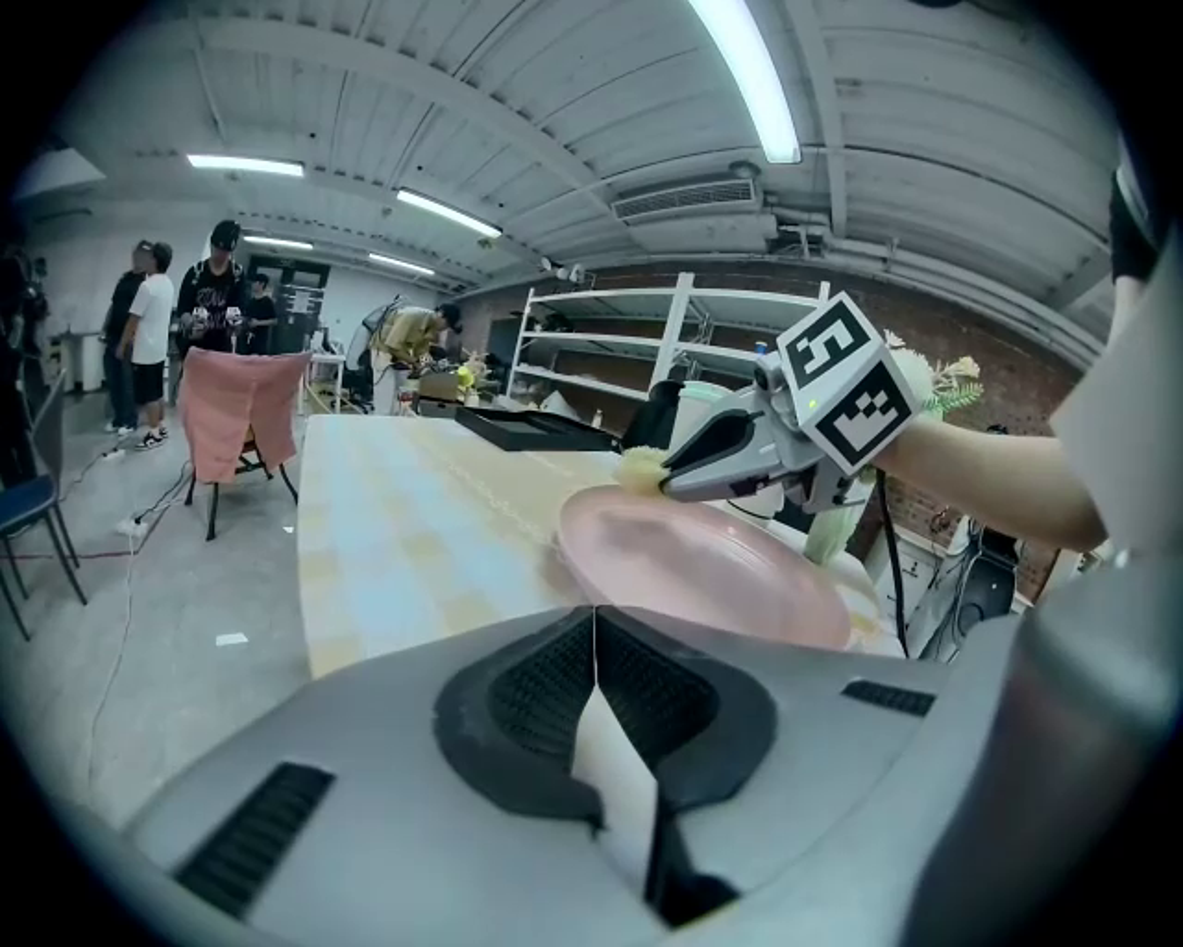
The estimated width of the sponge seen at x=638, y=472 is 4 centimeters.
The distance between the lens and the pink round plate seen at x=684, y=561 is 25 centimeters.
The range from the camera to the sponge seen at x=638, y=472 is 24 centimeters.
